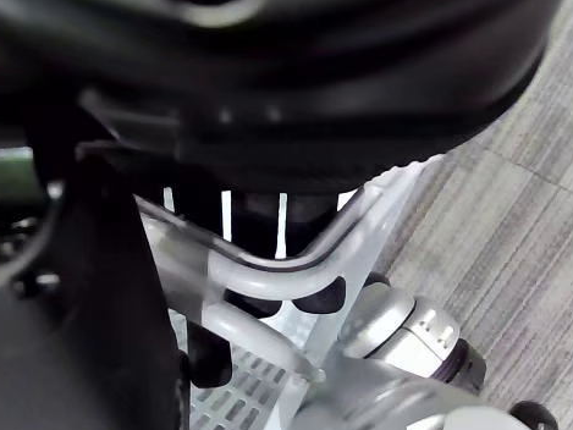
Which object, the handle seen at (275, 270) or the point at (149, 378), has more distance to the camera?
the handle seen at (275, 270)

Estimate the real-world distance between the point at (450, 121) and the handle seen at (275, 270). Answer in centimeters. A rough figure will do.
approx. 5 cm

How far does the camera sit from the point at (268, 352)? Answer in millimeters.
approx. 104 mm

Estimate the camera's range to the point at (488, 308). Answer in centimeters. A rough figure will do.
approx. 58 cm

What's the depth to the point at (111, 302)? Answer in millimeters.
approx. 57 mm

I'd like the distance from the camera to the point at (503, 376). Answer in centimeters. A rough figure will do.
approx. 58 cm

